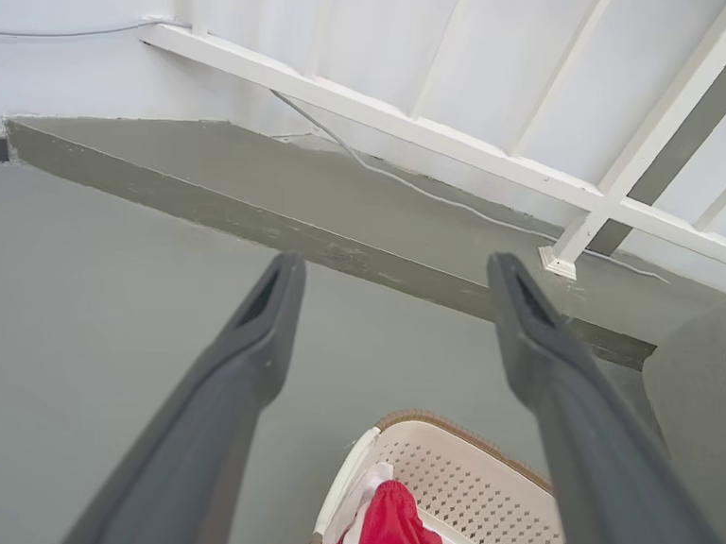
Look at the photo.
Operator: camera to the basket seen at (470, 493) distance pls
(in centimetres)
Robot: 54.1 centimetres
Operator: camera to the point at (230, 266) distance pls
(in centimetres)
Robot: 76.5 centimetres
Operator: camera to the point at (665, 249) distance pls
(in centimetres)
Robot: 110.1 centimetres
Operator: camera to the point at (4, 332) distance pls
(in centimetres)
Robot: 56.9 centimetres
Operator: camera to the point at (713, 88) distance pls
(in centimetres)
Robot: 85.3 centimetres
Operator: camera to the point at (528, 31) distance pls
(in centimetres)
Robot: 73.6 centimetres
